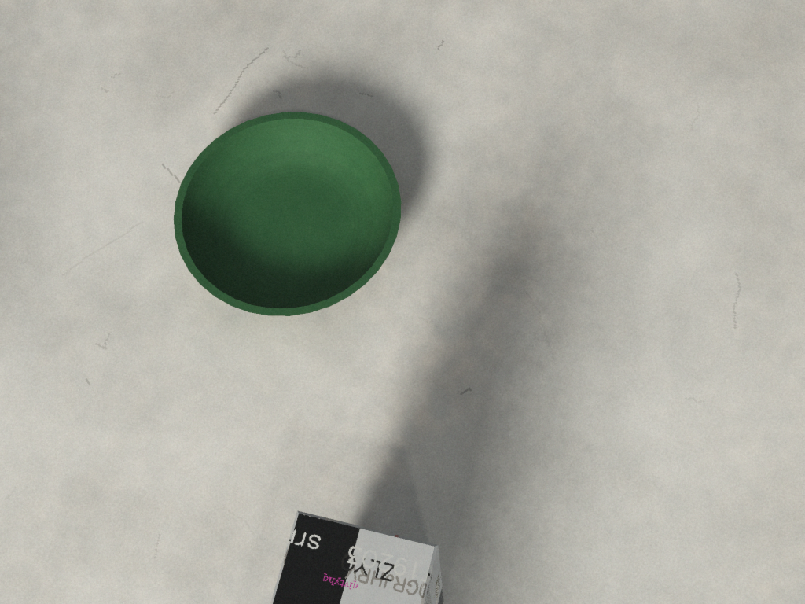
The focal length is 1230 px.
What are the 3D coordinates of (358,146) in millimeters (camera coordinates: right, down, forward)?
(-17, -60, 473)

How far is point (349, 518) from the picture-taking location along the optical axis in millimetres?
433

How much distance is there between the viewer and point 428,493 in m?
0.436

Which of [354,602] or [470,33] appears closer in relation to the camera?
[354,602]

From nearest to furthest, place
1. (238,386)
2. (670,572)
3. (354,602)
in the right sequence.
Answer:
(354,602) → (670,572) → (238,386)

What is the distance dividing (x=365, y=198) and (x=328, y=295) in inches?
1.78

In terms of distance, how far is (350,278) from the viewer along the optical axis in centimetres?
45.8

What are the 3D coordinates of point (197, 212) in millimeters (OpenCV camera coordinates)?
(-79, -34, 470)

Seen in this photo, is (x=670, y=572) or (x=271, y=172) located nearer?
(x=670, y=572)

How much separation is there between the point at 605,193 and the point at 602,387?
80 mm

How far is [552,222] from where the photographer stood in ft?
1.558

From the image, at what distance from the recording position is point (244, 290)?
18.08 inches

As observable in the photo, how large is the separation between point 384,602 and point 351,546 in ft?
0.058

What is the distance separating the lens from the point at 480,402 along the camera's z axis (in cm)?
44.8

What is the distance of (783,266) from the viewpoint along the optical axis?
0.463 meters

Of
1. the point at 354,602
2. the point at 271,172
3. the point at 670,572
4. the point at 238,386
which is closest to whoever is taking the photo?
the point at 354,602

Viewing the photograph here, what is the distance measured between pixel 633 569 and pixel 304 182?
0.192 m

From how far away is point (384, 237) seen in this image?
459 mm

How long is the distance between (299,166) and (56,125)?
0.344 ft

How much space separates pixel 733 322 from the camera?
45.5 centimetres

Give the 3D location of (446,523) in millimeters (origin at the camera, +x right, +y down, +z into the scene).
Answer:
(16, 78, 431)

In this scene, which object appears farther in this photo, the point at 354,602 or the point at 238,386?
the point at 238,386

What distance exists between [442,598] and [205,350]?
13.1 cm
